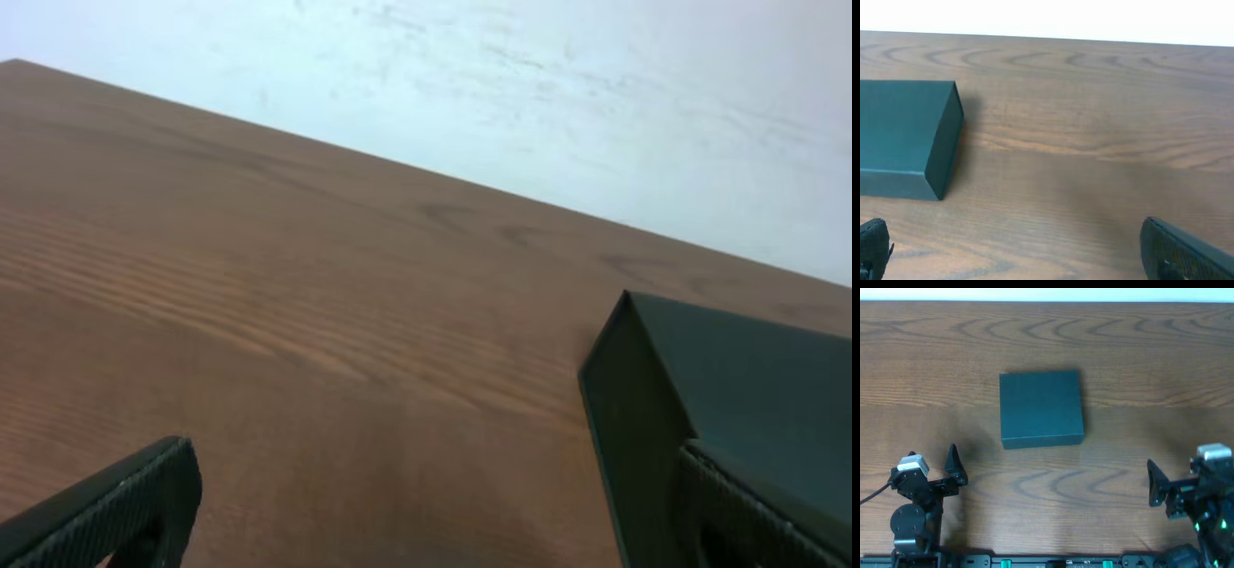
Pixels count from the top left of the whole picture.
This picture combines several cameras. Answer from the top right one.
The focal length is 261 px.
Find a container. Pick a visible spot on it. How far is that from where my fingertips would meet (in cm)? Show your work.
Where the fingertips would meet: at (1010, 237), depth ≈ 9.5 cm
Container: at (877, 137), depth ≈ 36.3 cm
Forward = object depth − fingertip depth = 36.3 − 9.5 = 26.8 cm
Right of the fingertips ≈ -18.7 cm
Down from the fingertips ≈ -4.3 cm
Total distance = √(forward² + right² + down²) = √(26.8² + (-18.7)² + (-4.3)²) = 33.0 cm
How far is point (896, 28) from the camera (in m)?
0.718
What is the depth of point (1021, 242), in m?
0.352
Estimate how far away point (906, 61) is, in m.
0.612
